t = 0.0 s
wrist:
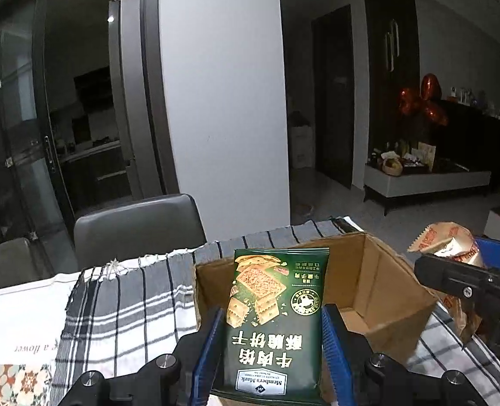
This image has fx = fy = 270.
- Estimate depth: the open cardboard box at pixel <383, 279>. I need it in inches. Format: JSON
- {"value_in": 11.9}
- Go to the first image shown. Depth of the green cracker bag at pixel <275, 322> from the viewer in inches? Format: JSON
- {"value_in": 4.2}
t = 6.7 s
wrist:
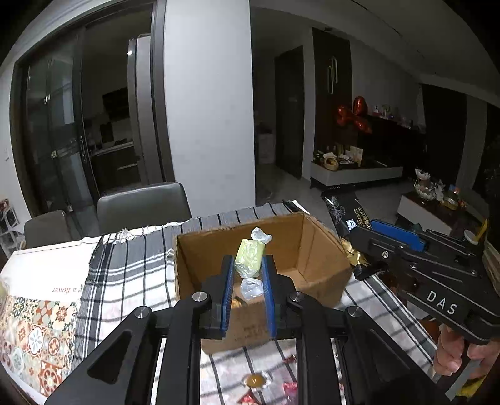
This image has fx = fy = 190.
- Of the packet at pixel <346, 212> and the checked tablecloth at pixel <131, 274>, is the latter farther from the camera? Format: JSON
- {"value": true}
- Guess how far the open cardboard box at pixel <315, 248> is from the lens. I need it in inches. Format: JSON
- {"value_in": 12.9}
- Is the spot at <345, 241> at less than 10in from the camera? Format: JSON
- {"value": true}
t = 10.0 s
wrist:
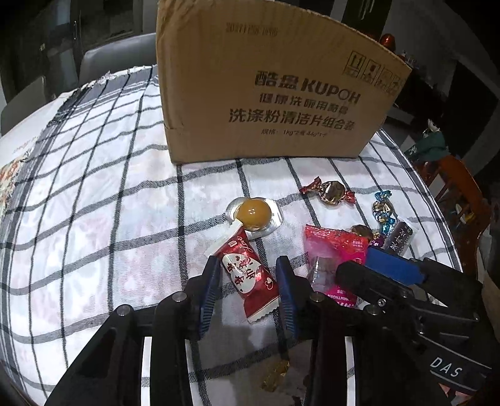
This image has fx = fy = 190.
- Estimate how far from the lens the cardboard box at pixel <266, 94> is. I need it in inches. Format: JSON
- {"value_in": 4.9}
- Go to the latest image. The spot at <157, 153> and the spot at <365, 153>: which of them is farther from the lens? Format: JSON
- {"value": "spot at <365, 153>"}
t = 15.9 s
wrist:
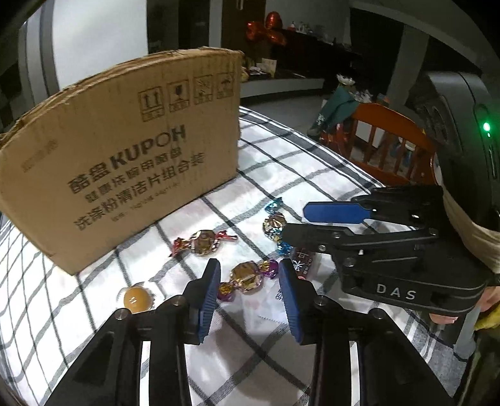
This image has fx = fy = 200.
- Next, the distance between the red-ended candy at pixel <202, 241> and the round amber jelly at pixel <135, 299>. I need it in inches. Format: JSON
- {"value_in": 3.0}
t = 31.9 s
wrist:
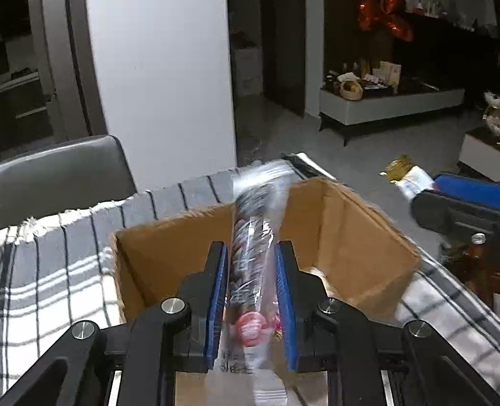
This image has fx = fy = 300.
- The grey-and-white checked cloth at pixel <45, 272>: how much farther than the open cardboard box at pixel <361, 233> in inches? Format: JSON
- {"value_in": 4.4}
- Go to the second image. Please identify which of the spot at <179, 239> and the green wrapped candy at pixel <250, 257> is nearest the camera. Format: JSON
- {"value": "green wrapped candy at pixel <250, 257>"}
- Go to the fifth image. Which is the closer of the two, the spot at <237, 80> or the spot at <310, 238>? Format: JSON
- {"value": "spot at <310, 238>"}
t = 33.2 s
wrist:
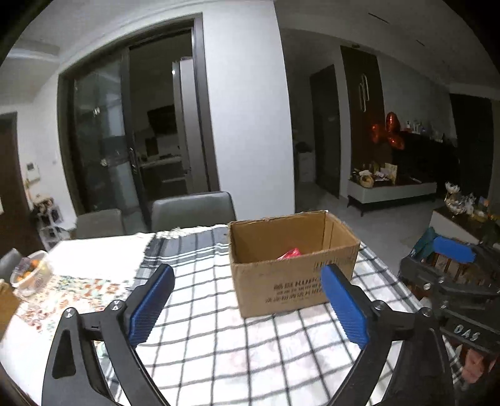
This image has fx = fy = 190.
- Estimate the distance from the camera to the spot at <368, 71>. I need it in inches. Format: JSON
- {"value_in": 67.6}
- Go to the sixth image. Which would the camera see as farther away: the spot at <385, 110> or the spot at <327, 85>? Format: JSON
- {"value": "spot at <327, 85>"}
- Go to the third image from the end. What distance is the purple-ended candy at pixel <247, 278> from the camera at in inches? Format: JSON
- {"value_in": 5.6}
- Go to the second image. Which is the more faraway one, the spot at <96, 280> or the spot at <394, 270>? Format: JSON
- {"value": "spot at <96, 280>"}
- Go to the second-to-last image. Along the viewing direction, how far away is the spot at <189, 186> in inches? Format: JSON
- {"value_in": 23.3}
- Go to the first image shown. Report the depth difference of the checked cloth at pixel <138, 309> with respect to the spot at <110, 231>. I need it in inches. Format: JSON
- {"value_in": -7.5}
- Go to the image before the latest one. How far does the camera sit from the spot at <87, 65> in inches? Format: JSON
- {"value_in": 39.2}
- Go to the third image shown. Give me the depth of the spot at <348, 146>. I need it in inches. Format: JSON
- {"value_in": 7.9}
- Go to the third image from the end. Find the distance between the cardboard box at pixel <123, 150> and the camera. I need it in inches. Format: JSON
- {"value_in": 4.7}
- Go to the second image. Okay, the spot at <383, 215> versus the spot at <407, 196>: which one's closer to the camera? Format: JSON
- {"value": "spot at <407, 196>"}
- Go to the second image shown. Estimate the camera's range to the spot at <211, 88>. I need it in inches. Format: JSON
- {"value_in": 41.6}
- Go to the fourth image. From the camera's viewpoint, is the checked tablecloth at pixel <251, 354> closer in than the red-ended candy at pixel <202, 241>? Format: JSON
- {"value": true}
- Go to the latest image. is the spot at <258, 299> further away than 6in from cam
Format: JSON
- {"value": true}
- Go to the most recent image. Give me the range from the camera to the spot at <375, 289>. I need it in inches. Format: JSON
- {"value_in": 14.0}
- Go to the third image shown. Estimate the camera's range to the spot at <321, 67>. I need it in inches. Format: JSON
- {"value_in": 4.2}
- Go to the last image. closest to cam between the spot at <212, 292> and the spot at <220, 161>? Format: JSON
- {"value": "spot at <212, 292>"}
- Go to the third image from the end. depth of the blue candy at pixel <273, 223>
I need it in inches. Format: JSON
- {"value_in": 7.2}
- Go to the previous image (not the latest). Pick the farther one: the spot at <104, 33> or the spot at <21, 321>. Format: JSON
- {"value": "spot at <104, 33>"}
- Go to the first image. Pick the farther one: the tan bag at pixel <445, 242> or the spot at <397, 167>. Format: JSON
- {"value": "spot at <397, 167>"}
